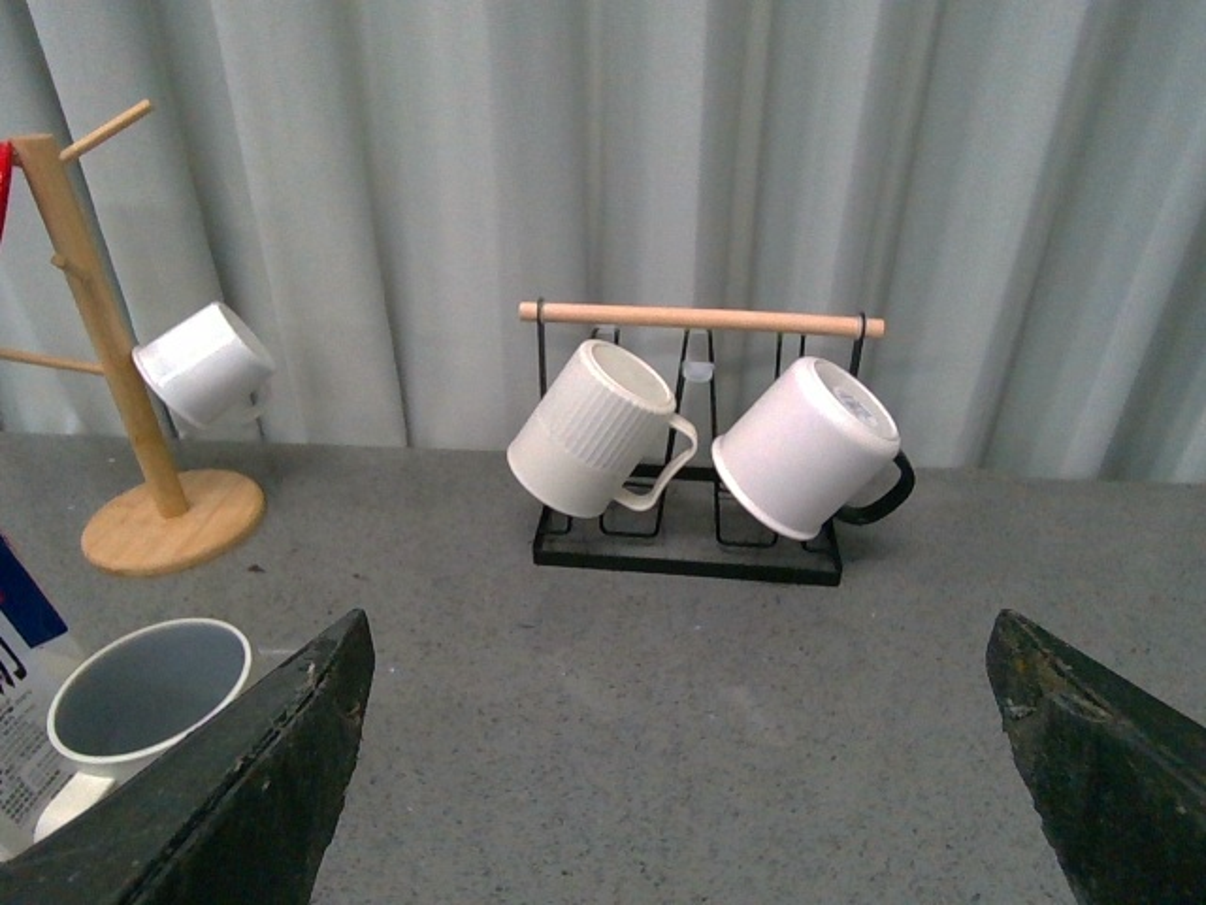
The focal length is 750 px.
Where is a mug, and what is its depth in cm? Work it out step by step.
Position in the image: (575, 453)
Opposite edges: (559, 509), (655, 372)
Apparent size = √((655 - 559)² + (509 - 372)²) = 167 px
Real size ≈ 11.4 cm
Distance from the camera = focal length · real size / apparent size = 750 · 11.4 / 167 = 51.2 cm
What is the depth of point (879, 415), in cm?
47.8
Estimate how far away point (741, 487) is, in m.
0.483
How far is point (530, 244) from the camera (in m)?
0.601
